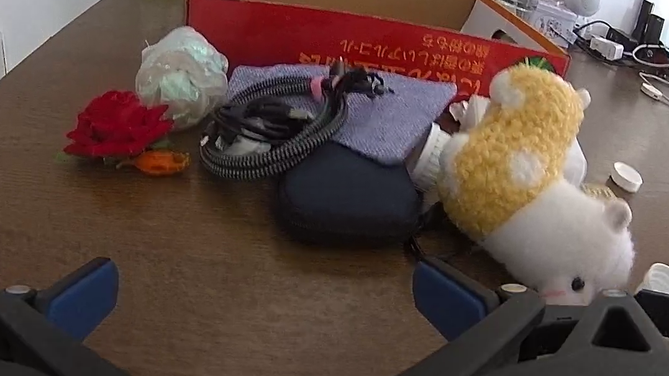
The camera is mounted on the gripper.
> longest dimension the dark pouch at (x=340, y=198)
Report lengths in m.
0.073 meters.
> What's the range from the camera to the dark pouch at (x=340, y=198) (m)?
0.216 meters.
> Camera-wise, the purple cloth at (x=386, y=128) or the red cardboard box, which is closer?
The purple cloth.
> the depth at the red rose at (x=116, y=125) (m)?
0.245 meters.
